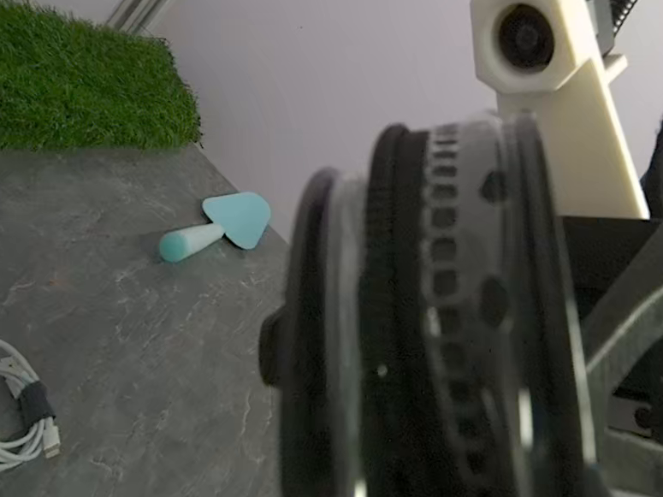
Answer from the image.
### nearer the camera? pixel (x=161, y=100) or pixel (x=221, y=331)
Pixel (x=221, y=331).

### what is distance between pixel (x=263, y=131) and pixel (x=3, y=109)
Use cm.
34.2 cm.

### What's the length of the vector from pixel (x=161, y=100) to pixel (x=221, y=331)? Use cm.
28.5 cm.

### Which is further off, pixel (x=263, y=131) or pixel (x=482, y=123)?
Pixel (x=263, y=131).

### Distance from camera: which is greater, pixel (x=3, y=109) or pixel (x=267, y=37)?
Pixel (x=267, y=37).

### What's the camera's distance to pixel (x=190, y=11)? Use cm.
81.7 cm.

